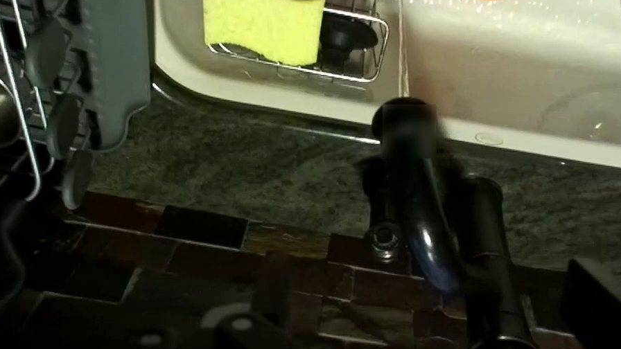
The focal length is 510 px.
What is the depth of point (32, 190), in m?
0.43
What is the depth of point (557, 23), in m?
0.63
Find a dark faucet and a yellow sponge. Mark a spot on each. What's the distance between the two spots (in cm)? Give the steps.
Dark faucet: at (427, 207), depth ≈ 24.4 cm
Yellow sponge: at (265, 20), depth ≈ 49.2 cm
Offset in the image plane ≈ 21.7 cm
Depth offset = 49.2 - 24.4 = 24.8 cm
Straight-line distance = sqrt(offset in the image plane^2 + depth offset^2) = sqrt(21.7^2 + 24.8^2) = 33.0 cm
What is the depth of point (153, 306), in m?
0.50
